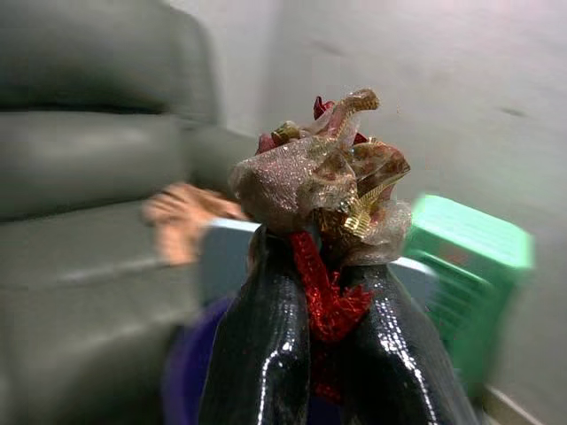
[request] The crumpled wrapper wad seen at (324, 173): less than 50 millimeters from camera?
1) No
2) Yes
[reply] 1) No
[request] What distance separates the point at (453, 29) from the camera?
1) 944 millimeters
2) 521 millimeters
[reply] 1) 944 millimeters
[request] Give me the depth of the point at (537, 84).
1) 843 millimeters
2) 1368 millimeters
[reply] 1) 843 millimeters
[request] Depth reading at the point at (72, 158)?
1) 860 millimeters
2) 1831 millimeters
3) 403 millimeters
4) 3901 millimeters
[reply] 1) 860 millimeters
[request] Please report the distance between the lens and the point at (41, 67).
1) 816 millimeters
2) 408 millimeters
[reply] 1) 816 millimeters
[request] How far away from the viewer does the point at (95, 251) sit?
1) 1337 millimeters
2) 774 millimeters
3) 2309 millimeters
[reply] 2) 774 millimeters
